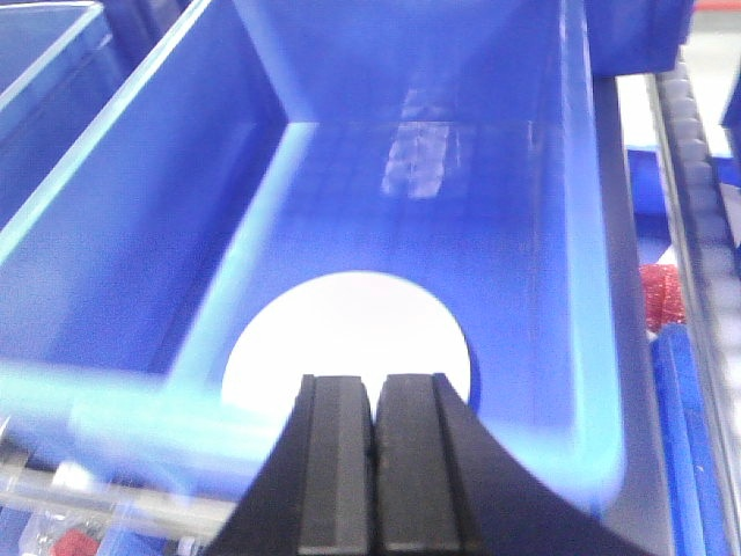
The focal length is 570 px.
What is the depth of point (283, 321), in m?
0.46
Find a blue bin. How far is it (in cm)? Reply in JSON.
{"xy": [579, 232], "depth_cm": 29.9}
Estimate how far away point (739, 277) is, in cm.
47.8
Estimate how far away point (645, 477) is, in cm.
35.6
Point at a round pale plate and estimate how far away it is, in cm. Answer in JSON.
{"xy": [347, 336], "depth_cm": 45.3}
